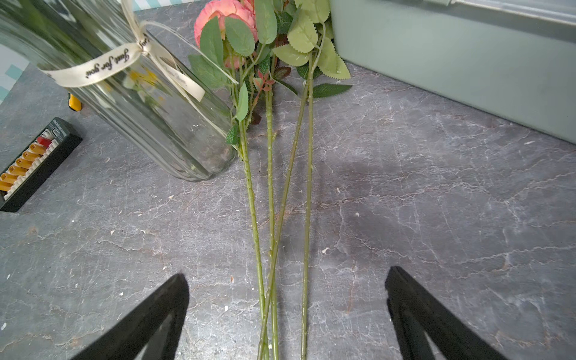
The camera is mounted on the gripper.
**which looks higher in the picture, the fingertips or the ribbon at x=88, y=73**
The ribbon at x=88, y=73

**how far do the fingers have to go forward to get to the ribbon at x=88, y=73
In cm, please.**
Approx. 8.9 centimeters

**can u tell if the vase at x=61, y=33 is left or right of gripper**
Left

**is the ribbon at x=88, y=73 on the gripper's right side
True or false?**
False

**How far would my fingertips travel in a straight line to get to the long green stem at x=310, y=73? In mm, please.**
Approx. 238 millimeters

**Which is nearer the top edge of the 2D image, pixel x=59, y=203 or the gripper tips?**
Pixel x=59, y=203

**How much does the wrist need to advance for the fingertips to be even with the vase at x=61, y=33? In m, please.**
Approx. 0.080 meters

